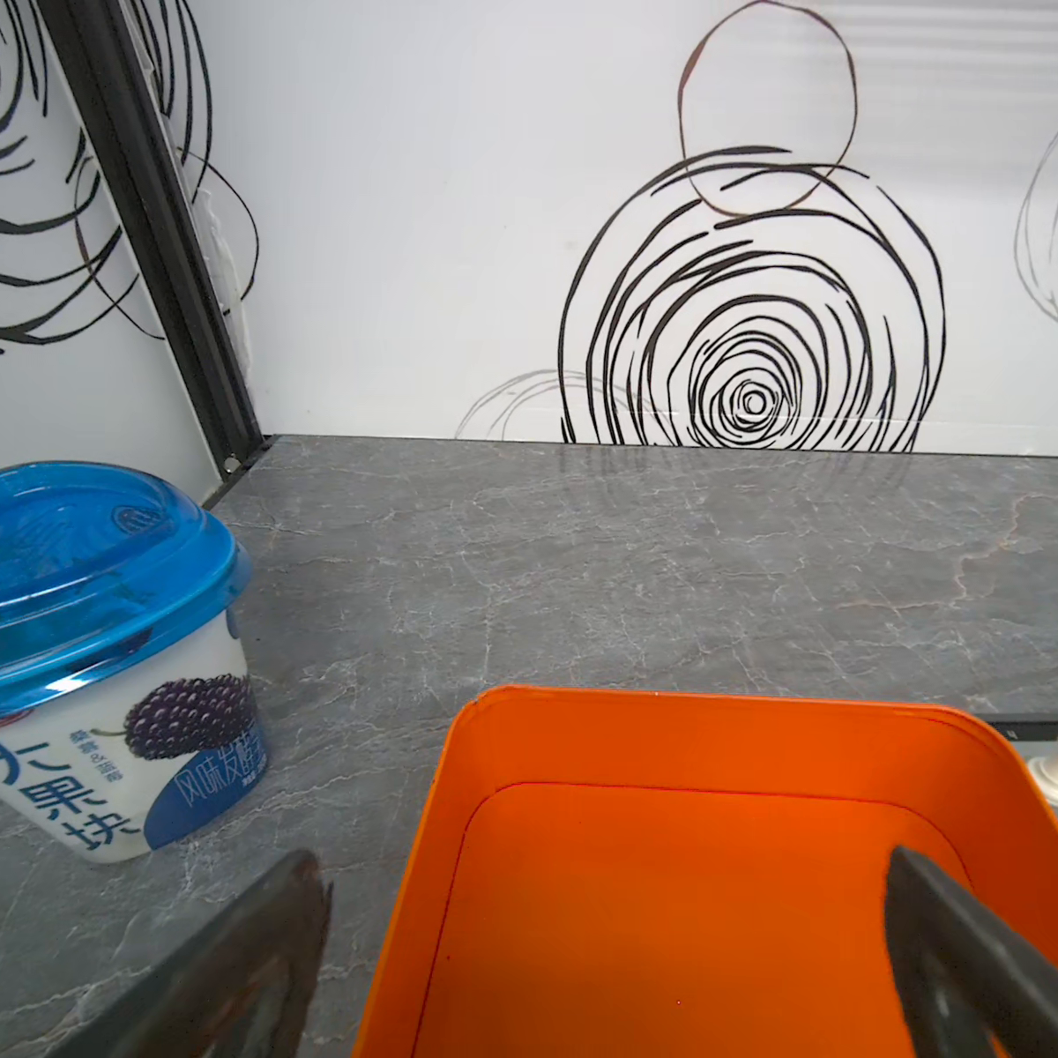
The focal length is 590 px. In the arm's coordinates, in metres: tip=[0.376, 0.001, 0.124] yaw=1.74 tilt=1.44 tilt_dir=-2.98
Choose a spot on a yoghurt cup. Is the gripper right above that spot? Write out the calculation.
Yoghurt cup: pixel (31, 659)
Where the gripper would land: below the picture
Error right in the picture ≈ -0.146 m
Error up in the picture ≈ 0.061 m
Picture right, in the arm's axes = (cos(yaw), sin(yaw)) = (cos(1.74), sin(1.74)) = (-0.168, 0.986)
Picture up, in the arm's axes = (-sin(yaw), cos(yaw)) = (-0.986, -0.168)
Move = error right · picture right + error up · picture up = -0.146 · (-0.168, 0.986) + 0.061 · (-0.986, -0.168) = (-0.036, -0.154) m
Target = tip + move = (0.376, 0.001) + (-0.036, -0.154) = (0.340, -0.153) m
Length of the move = √((-0.036)² + (-0.154)²) = 0.158 m
Lined up (within 0.02 m)? 0.158 ≥ 0.02, so no
